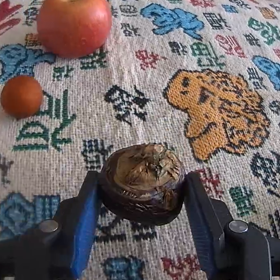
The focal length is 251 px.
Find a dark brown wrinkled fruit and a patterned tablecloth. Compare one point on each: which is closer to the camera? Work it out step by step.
Dark brown wrinkled fruit: pixel (140, 191), depth ≈ 10.5 cm
Patterned tablecloth: pixel (226, 49), depth ≈ 25.7 cm
Compare the depths: 10.5 < 25.7
Closer: dark brown wrinkled fruit
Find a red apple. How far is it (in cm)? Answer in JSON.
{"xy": [74, 20], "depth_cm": 18.3}
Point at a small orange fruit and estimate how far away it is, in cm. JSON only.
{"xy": [22, 96], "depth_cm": 15.8}
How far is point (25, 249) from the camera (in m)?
0.062
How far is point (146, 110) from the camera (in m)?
0.193
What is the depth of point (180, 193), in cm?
11.1
